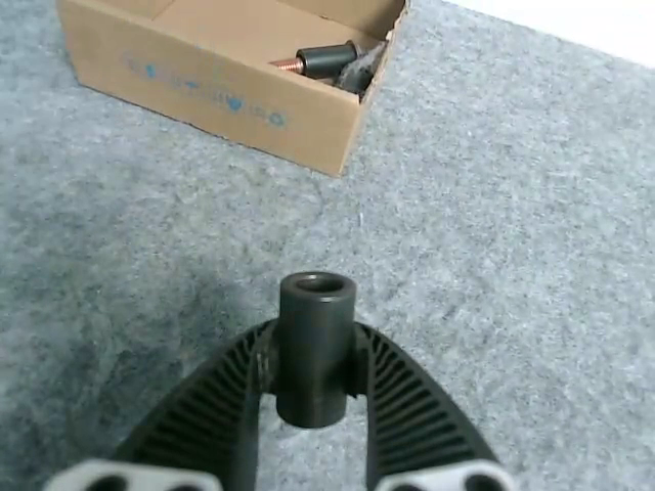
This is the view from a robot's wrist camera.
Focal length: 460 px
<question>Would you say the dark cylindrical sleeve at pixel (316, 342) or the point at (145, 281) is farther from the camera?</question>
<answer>The point at (145, 281)</answer>
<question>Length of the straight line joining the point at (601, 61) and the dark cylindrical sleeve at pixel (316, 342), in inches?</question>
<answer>~15.3 in</answer>
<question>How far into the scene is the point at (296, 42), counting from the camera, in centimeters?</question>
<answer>~31.1 cm</answer>
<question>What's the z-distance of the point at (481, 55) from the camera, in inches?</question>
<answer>~13.8 in</answer>
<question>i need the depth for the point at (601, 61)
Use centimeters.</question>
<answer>~38.0 cm</answer>
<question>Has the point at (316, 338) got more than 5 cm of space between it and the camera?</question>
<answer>Yes</answer>
